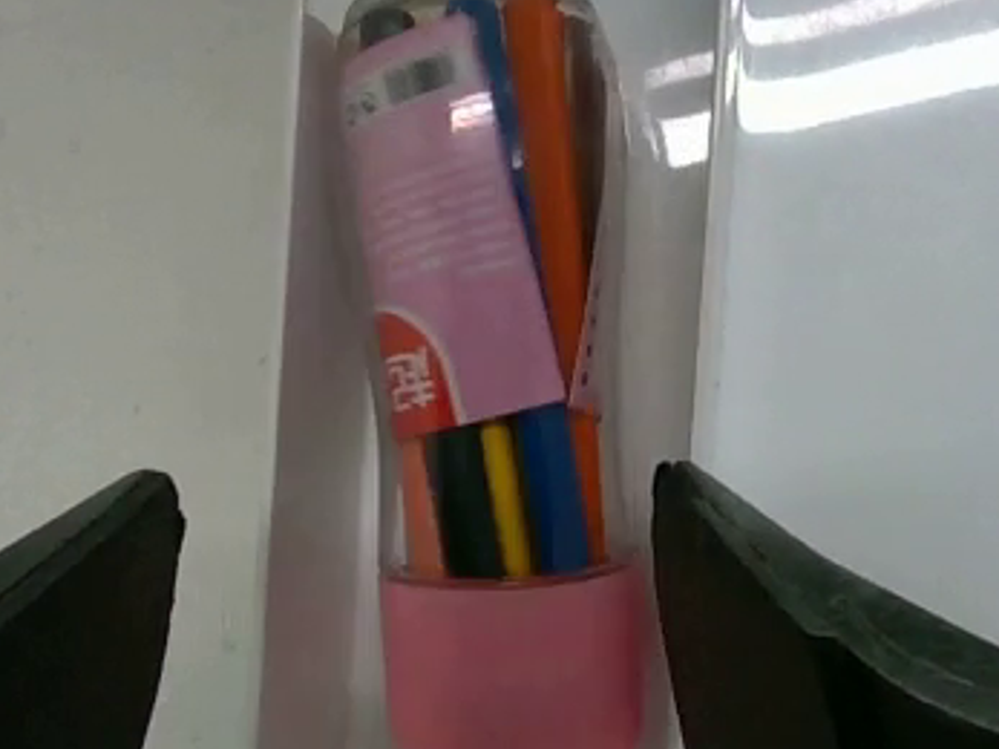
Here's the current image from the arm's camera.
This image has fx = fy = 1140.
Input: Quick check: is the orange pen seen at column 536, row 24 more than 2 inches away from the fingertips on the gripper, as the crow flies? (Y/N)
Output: Y
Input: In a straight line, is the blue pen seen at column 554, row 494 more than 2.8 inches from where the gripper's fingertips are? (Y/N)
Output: N
